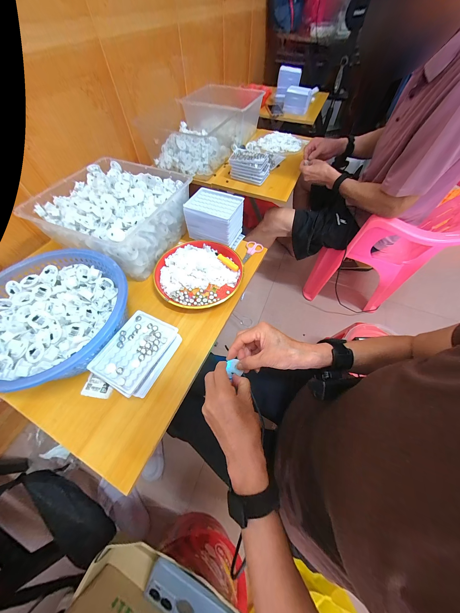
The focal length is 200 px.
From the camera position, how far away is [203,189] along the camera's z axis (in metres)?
0.534

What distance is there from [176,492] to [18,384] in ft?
2.214

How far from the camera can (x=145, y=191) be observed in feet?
1.595

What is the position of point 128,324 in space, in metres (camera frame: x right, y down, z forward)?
(-0.194, 0.033, 0.380)

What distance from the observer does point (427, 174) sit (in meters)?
0.493

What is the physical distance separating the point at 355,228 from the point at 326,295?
16.74 inches

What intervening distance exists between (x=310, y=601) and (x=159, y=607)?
1.008 ft

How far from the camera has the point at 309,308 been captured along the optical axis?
1.048m

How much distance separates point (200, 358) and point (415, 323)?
3.867 ft

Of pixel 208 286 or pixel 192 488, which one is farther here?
pixel 192 488

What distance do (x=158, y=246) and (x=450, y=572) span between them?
0.585m

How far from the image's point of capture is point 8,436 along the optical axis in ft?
2.296

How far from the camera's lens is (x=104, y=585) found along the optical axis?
32.4 centimetres

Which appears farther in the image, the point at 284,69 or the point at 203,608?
the point at 284,69

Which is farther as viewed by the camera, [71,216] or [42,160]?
[42,160]

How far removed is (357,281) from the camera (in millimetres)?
1134

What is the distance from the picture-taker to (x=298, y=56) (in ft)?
4.345

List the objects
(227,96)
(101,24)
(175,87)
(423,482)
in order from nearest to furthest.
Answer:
(423,482)
(101,24)
(175,87)
(227,96)

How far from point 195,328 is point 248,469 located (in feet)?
0.938

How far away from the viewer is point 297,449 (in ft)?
0.988

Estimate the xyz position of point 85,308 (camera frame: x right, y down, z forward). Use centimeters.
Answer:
(-29.6, 0.4, 40.7)

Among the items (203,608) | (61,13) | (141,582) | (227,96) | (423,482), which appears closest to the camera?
(423,482)

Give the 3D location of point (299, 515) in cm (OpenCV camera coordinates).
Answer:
(9.9, 29.8, 28.3)
